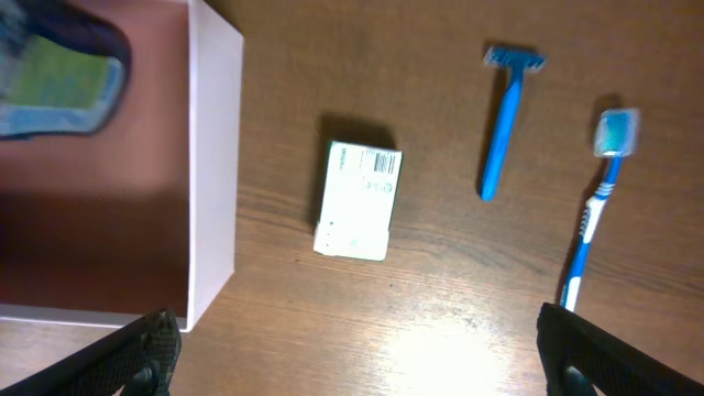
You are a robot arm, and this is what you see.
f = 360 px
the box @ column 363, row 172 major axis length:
0.084 m
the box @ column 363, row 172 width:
0.052 m
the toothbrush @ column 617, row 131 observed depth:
0.274 m
